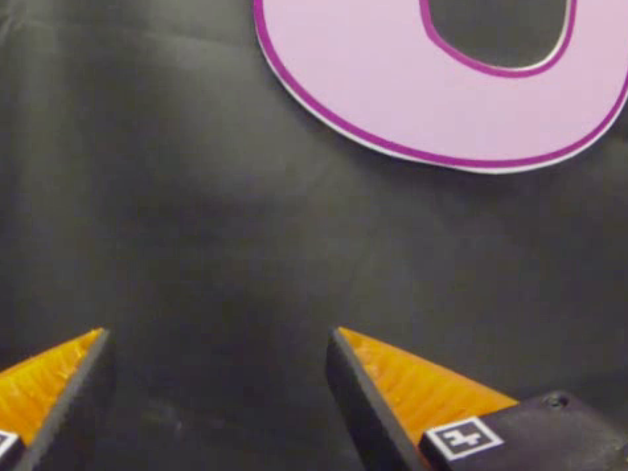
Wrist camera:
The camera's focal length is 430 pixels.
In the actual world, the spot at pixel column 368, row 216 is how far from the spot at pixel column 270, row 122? approx 94 millimeters
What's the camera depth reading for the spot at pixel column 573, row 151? Its depth is about 260 millimeters.
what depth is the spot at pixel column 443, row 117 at The depth is 254 millimeters.
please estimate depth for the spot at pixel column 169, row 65 That's 240 millimeters.
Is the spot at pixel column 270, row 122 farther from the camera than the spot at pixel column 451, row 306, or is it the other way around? The spot at pixel column 451, row 306 is deeper.
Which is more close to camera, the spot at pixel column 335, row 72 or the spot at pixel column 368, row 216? It looks like the spot at pixel column 335, row 72 is nearer.
